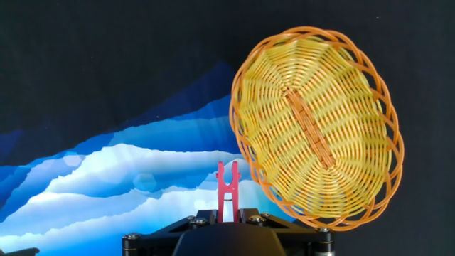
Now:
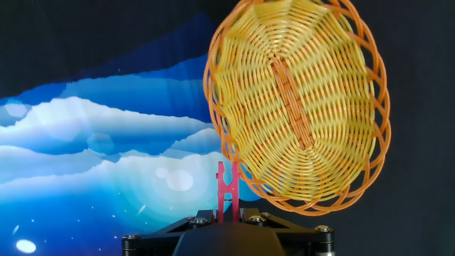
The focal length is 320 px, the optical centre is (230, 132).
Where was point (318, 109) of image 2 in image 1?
[334, 131]
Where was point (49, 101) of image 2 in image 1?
[100, 150]
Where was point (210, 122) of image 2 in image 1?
[238, 153]
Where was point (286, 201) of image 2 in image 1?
[317, 219]
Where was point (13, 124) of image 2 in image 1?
[70, 173]
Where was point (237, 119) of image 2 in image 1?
[262, 146]
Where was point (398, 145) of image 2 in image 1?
[416, 156]
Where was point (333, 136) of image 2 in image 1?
[352, 154]
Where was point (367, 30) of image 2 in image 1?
[365, 57]
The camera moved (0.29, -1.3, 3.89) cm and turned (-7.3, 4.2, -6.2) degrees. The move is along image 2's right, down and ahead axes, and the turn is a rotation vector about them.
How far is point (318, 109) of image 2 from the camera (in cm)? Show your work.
Match in image 1: (334, 131)
Lens distortion: small
Corrected for the turn = (334, 131) rotated by (7.3, -4.2, 6.2) degrees = (311, 100)
Parallax in y = 100 − 109 = -9 px, too small to triangulate
Estimated depth ≈ 30.8 cm
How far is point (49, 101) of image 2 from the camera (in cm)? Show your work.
Match in image 1: (100, 150)
Lens distortion: small
Corrected for the turn = (100, 150) rotated by (7.3, -4.2, 6.2) degrees = (72, 93)
Parallax in x = 72 − 49 = 23 px
Pixels from centre = 72 − 230 = -158 px
Depth = (focal length × move right − pixels from centre × move ahead) / parallax = (320 × 0.29 − (-158) × 3.89) / 23 = (92.8 − (-614.62)) / 23 = 707.42 / 23 = 30.8 cm
